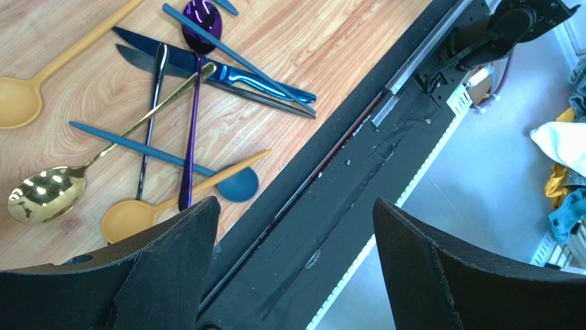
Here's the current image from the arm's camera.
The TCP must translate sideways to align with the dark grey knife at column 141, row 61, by 6 inches left.
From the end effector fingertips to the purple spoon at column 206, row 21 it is 9 inches.
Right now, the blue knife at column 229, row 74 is 8 inches from the gripper tips.
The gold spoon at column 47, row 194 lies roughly 8 inches from the fingertips.
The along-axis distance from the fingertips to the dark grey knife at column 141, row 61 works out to 7 inches.
